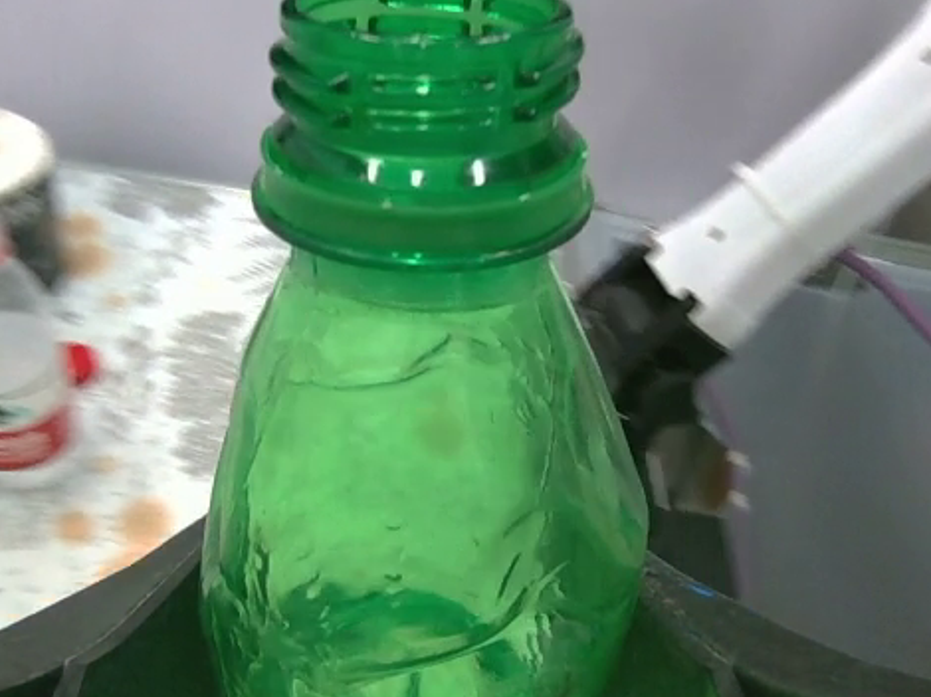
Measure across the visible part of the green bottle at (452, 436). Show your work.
Physical size ≈ 4.7 cm
Edge pixels: (226, 436), (622, 436)
Apparent size = 622 - 226 = 396 px
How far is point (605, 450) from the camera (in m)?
0.090
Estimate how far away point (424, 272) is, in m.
0.071
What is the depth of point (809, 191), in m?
0.387
